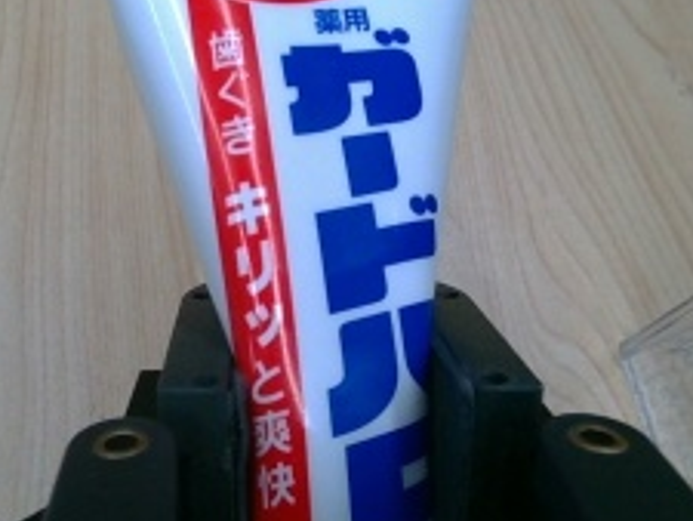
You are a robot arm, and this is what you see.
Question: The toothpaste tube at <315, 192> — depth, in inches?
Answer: The toothpaste tube at <315, 192> has a depth from the camera of 3.1 inches.

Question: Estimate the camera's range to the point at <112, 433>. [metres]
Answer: The distance from the camera to the point at <112, 433> is 0.066 metres.

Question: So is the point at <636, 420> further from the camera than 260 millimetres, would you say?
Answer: No

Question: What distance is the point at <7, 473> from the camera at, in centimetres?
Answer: Along the camera's viewing axis, the point at <7, 473> is 14.6 centimetres out.

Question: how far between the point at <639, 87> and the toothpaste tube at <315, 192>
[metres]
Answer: The estimated distance from the toothpaste tube at <315, 192> to the point at <639, 87> is 0.200 metres.

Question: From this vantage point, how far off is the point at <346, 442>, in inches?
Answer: From the lens, the point at <346, 442> is about 3.1 inches away.

